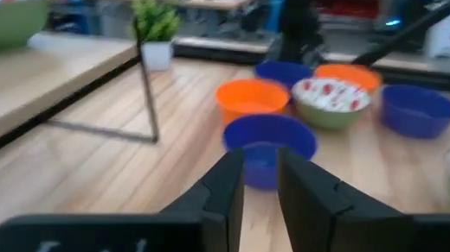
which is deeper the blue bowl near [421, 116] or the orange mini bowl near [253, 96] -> orange mini bowl
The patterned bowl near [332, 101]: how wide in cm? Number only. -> 11.6
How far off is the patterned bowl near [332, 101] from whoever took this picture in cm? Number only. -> 49.0
